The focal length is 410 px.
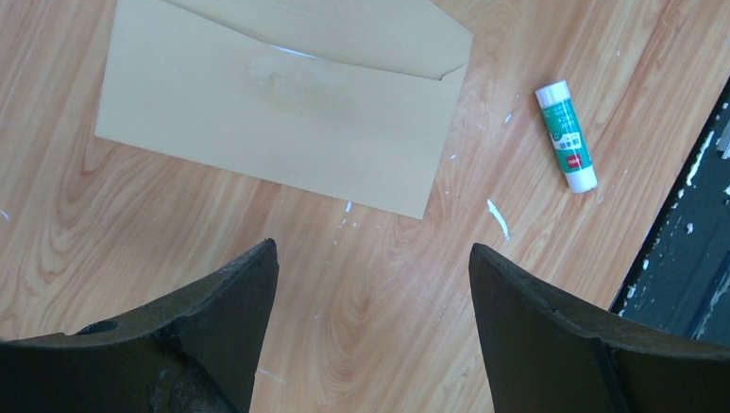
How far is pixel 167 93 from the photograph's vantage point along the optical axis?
26.1 cm

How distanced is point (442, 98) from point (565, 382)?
8.74 inches

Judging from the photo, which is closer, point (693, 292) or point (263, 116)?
point (263, 116)

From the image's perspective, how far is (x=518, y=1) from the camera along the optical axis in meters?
0.269

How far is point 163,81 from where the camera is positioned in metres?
0.260

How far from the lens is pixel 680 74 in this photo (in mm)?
282

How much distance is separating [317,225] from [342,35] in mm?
125

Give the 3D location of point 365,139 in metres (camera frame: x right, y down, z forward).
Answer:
(0.000, -0.044, 0.271)

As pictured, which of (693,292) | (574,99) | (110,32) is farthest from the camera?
(693,292)

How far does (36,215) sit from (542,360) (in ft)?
1.016

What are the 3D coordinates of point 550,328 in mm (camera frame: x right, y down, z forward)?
(37, 25, 81)

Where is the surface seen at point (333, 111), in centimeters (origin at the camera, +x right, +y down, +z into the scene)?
(-2.0, -6.2, 26.8)

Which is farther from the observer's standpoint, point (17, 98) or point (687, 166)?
point (687, 166)

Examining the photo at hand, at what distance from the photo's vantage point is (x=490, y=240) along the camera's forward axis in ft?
0.947

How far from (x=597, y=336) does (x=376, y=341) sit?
239 millimetres

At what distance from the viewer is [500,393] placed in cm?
11.2

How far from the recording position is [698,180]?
294 mm

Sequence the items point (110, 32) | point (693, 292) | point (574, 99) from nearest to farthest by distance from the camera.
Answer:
point (110, 32), point (574, 99), point (693, 292)

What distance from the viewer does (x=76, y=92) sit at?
25.9cm

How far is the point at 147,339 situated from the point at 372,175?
218mm

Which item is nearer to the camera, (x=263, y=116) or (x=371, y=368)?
(x=263, y=116)

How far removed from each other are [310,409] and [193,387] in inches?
9.58

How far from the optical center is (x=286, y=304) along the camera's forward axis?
0.285m
